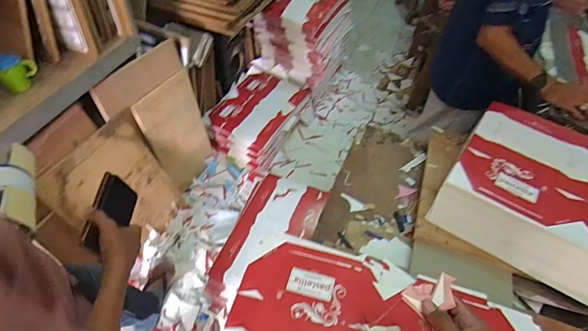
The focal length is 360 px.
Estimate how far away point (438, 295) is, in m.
0.472
